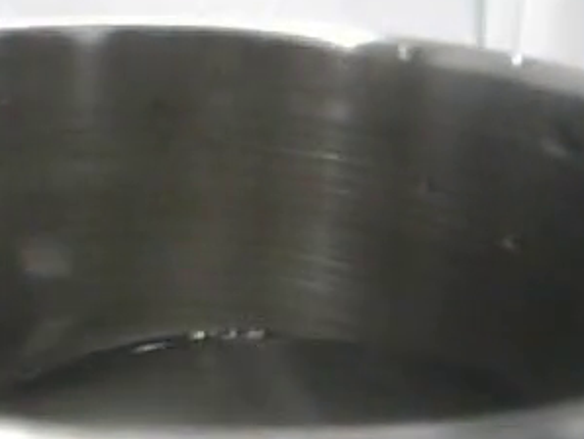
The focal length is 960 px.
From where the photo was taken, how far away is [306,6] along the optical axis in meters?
0.617

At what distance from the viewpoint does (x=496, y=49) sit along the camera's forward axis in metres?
0.825

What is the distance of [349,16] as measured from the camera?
0.656 meters

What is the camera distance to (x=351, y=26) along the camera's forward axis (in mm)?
659
